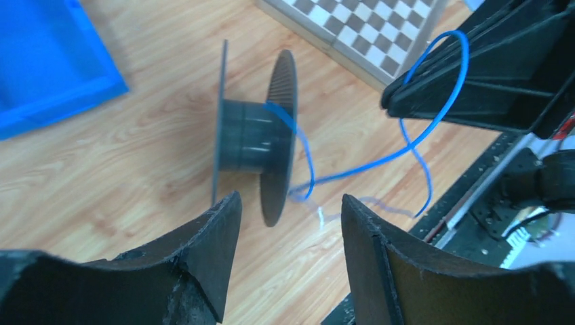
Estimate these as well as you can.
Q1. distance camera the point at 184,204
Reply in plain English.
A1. Approximately 39.7 centimetres.

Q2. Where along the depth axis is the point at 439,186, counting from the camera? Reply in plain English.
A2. About 50.5 centimetres from the camera.

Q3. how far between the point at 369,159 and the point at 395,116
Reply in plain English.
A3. Straight line: 32.8 centimetres.

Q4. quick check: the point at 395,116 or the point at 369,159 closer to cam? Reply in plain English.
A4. The point at 395,116 is closer.

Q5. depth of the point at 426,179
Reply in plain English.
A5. 50.2 centimetres.

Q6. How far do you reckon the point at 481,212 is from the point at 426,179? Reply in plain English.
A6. Close to 11.2 centimetres.

